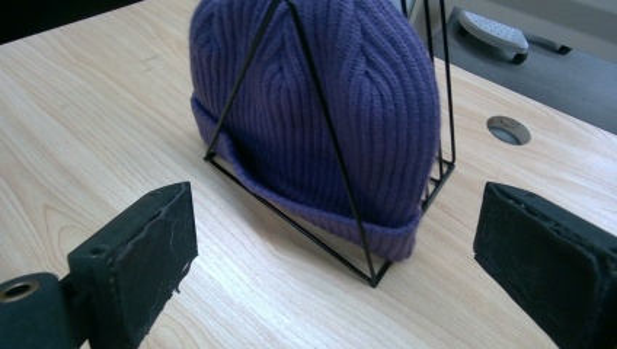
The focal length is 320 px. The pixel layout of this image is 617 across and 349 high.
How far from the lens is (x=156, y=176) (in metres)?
0.288

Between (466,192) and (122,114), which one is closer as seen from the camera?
(466,192)

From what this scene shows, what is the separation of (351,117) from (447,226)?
0.525 feet

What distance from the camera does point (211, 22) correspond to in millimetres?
207

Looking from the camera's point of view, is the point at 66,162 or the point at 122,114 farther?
the point at 122,114

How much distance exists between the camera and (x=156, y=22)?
18.15 inches

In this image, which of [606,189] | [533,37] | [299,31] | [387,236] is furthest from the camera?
[533,37]

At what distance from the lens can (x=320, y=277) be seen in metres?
0.240

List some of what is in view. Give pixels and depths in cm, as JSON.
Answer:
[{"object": "folded brim", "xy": [379, 236], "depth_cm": 20.9}]

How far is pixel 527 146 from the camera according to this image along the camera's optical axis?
351mm

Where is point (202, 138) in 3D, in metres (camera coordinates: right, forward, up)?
(-0.100, 0.302, 0.034)

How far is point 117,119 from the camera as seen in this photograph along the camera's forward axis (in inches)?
12.98

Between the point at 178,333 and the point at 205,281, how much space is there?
0.037 m

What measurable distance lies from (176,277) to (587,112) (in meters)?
1.795

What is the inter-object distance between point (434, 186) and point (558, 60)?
1.845 m

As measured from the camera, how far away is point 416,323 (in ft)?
0.736

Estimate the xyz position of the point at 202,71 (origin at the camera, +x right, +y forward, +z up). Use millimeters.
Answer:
(-77, 231, 75)

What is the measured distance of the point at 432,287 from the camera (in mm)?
242
